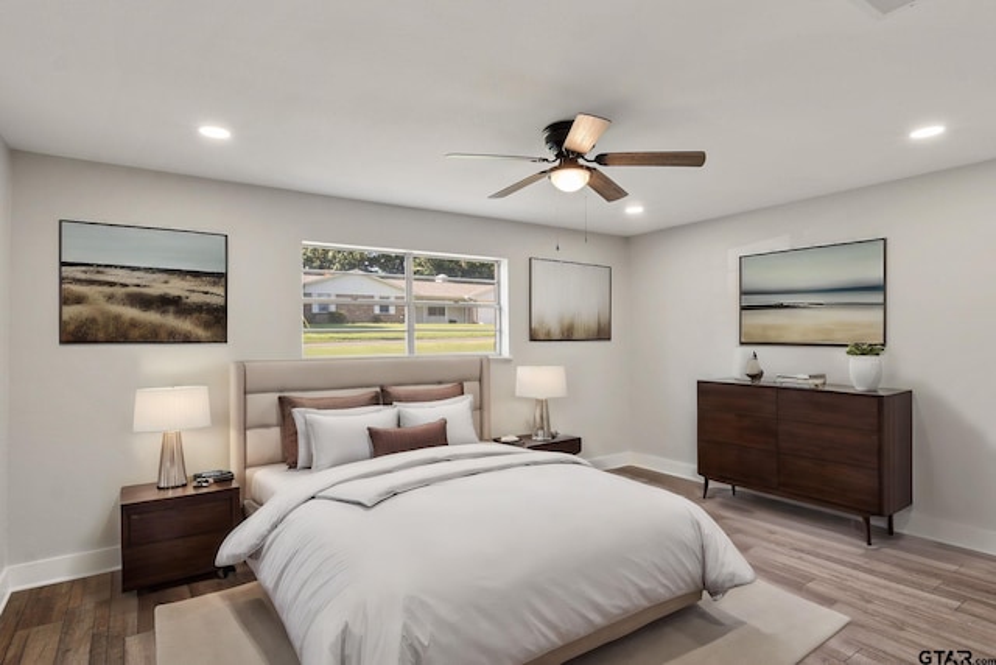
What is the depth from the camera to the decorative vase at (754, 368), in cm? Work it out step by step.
Opposite edges: (752, 351), (762, 378)
Physical size across the view ≈ 24.4 cm
Apparent size = √((762 - 752)² + (378 - 351)²) = 29 px
Focal length ≈ 540 px
Distance from the camera = focal length × physical size / apparent size = 540 × 24.4 / 29 = 454.3 cm
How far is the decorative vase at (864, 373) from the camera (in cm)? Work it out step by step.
Opposite edges: (864, 355), (864, 391)
Physical size across the view ≈ 25.8 cm
Apparent size = 391 - 355 = 36 px
Distance from the camera = focal length × physical size / apparent size = 540 × 25.8 / 36 = 387.0 cm
